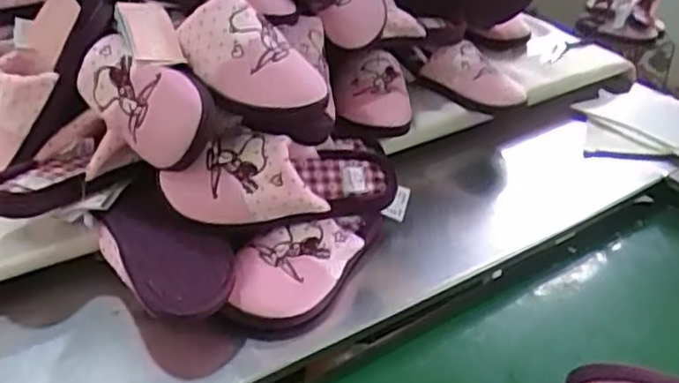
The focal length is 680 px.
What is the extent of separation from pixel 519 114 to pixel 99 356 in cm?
60.7

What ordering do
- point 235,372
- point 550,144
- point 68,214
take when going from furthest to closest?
point 550,144
point 68,214
point 235,372

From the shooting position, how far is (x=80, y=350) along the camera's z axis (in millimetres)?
669

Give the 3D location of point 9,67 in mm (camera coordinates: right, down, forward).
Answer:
(-376, -141, 780)

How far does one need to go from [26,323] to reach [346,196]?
1.173 ft

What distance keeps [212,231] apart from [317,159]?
0.134 meters

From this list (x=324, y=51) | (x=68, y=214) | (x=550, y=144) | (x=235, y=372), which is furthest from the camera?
(x=550, y=144)

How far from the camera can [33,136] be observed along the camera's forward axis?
786 mm

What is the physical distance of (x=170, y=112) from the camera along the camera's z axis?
670 millimetres

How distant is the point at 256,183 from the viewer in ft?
2.201

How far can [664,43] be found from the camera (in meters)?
1.879

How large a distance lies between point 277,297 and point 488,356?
0.221 metres

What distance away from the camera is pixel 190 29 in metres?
0.677

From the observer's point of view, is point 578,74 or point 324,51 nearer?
point 324,51

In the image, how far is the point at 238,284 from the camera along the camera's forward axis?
0.698m

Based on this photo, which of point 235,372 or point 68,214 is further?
point 68,214

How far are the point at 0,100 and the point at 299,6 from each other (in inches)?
14.03

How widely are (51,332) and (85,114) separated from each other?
230 millimetres

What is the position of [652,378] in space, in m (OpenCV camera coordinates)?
(0.241, 0.144, 0.528)

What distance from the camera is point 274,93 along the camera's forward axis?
2.120ft

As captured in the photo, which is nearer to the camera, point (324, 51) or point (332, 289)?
point (332, 289)

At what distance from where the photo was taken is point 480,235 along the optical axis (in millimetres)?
816

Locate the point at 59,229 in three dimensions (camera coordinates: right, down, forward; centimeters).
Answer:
(-29.6, 4.1, 72.4)
